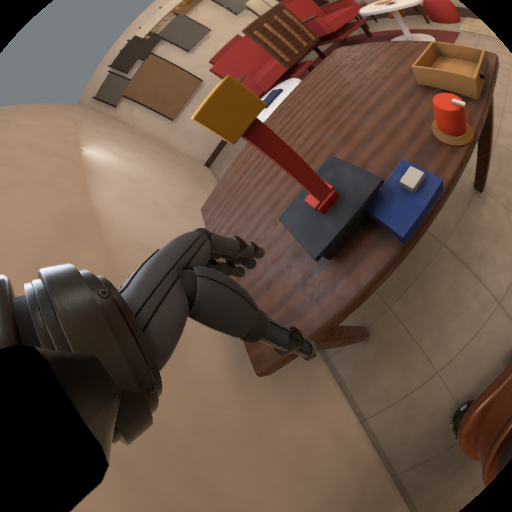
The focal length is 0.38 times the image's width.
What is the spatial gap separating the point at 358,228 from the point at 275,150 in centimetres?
22.2

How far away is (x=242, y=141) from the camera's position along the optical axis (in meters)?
3.016

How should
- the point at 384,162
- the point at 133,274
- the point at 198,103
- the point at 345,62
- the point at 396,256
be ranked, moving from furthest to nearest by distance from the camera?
the point at 198,103, the point at 345,62, the point at 384,162, the point at 396,256, the point at 133,274

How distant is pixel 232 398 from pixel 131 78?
4.573 meters

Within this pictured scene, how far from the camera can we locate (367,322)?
89.8 centimetres

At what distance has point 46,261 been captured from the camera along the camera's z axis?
1.230 ft

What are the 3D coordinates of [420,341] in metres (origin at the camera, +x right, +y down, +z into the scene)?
(0.791, 0.411, 0.648)

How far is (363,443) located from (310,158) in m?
1.266

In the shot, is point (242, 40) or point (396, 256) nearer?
point (396, 256)

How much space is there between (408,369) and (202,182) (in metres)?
2.793

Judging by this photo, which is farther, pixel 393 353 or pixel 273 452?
pixel 393 353

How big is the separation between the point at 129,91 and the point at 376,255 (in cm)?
437.3

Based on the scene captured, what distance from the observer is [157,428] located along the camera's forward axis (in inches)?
11.82

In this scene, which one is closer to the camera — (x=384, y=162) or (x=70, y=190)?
(x=384, y=162)

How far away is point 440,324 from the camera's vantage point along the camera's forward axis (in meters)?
0.597

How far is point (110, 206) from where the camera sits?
0.815 m

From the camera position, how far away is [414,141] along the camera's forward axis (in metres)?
0.264

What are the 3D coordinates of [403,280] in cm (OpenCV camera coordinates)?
(76.5, 12.7, 81.7)

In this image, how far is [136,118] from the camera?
8.732 feet

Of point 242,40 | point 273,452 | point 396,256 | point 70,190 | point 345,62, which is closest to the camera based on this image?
point 396,256

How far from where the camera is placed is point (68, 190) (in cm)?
63.6

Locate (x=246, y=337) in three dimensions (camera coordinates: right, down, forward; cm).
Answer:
(-0.5, 4.0, 9.0)

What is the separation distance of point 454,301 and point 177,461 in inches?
47.15
